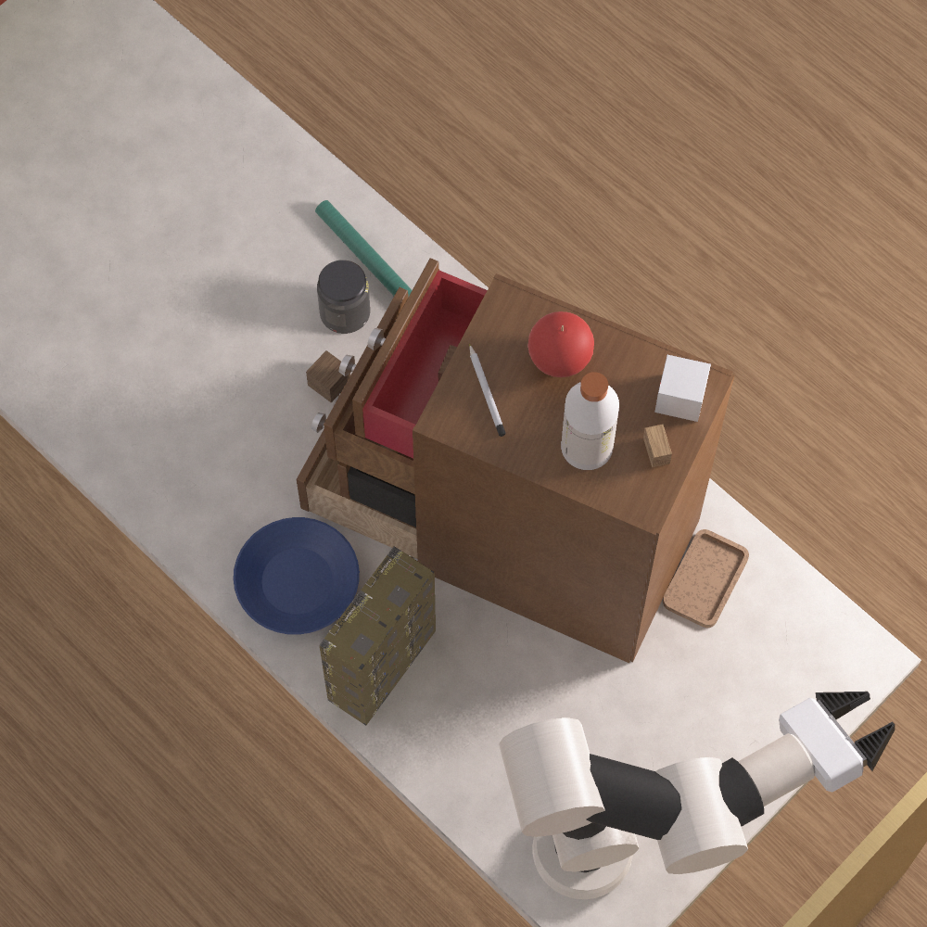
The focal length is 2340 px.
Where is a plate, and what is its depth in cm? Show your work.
Location: (296, 576)
Endpoints: (234, 576), (359, 576)
Size in the image = 359 - 234 = 125 px
True size ≈ 16.4 cm
Distance = focal length * true size / size in the image = 2340 * 16.4 / 125 = 307.0 cm
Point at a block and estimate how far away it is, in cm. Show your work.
Location: (326, 376)
Endpoints: (316, 391), (339, 360)
Size in the image = sqrt((339 - 316)^2 + (391 - 360)^2) = 39 px
True size ≈ 5.3 cm
Distance = focal length * true size / size in the image = 2340 * 5.3 / 39 = 318.0 cm
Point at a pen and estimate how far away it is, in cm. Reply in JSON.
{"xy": [487, 392], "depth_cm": 270.5}
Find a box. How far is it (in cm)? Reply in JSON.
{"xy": [379, 635], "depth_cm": 282.9}
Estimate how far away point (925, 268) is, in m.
4.14
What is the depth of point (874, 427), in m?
4.01
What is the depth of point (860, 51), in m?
4.33
